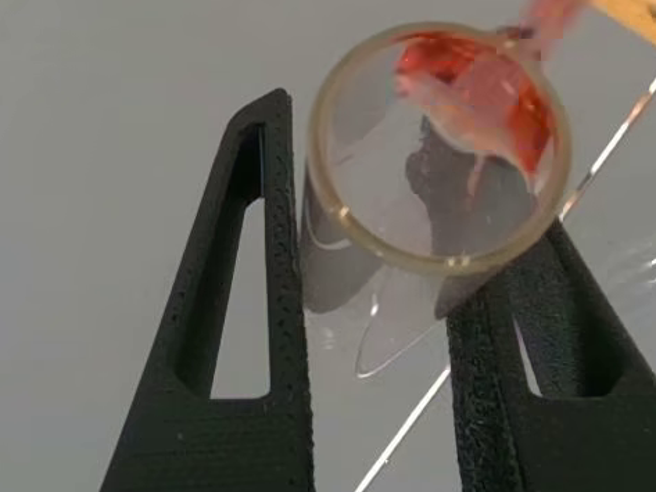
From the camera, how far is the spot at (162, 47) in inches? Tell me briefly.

16.8 inches from the camera.

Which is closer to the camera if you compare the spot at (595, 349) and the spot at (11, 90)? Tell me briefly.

Going with the spot at (595, 349).

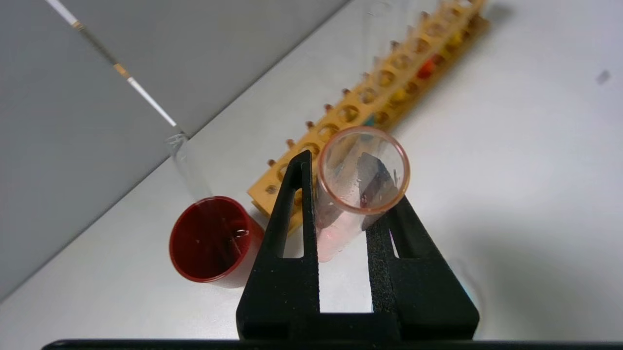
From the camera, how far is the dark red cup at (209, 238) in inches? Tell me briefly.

13.8 inches from the camera.

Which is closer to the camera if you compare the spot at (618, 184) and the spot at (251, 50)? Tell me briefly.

Going with the spot at (618, 184).

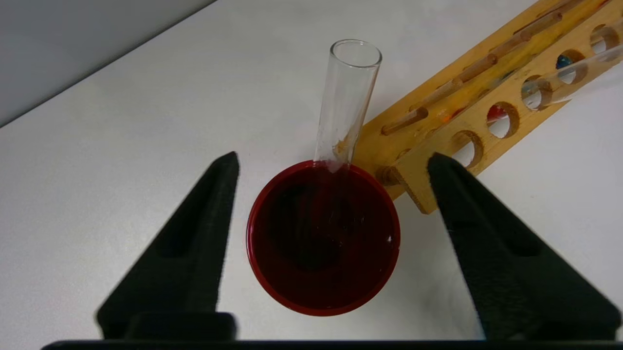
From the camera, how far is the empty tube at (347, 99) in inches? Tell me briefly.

4.7 inches from the camera.

